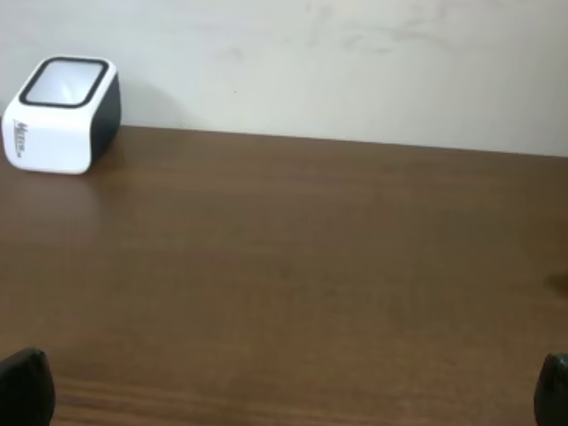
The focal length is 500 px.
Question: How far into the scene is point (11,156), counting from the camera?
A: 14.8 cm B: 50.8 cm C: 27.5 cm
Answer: B: 50.8 cm

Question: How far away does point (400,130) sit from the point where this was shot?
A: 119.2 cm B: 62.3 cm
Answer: B: 62.3 cm

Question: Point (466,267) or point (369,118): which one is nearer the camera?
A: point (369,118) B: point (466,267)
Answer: B: point (466,267)

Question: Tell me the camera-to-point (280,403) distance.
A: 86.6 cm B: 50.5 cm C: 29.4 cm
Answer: C: 29.4 cm

